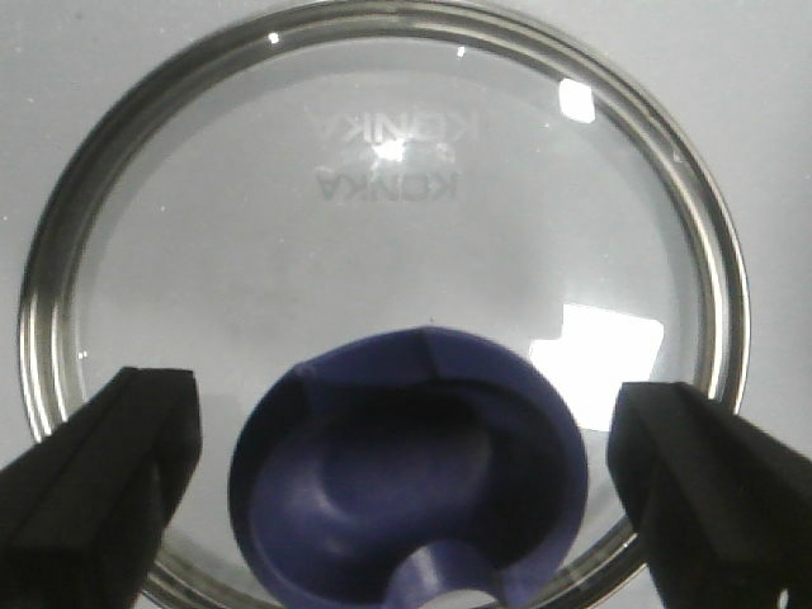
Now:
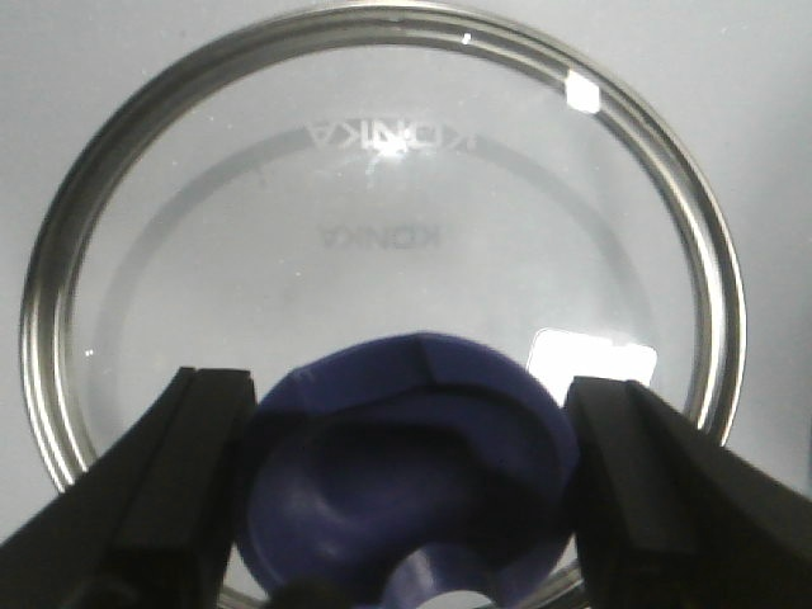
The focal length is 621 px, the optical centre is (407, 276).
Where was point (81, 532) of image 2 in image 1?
on the gripper
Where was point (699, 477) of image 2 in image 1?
on the gripper
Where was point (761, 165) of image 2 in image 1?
out of view
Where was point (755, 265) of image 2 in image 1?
out of view
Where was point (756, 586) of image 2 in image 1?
on the gripper
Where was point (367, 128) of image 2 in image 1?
moved
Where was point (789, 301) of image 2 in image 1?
out of view
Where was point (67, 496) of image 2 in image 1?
on the gripper
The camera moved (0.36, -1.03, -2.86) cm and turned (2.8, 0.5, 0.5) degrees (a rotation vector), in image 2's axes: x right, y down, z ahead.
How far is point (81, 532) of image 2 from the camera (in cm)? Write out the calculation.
In image 1: it moves with the camera, so can't triangulate
Estimated depth: about 7.2 cm
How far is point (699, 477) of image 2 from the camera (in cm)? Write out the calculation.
In image 1: it moves with the camera, so can't triangulate
Estimated depth: about 8.2 cm
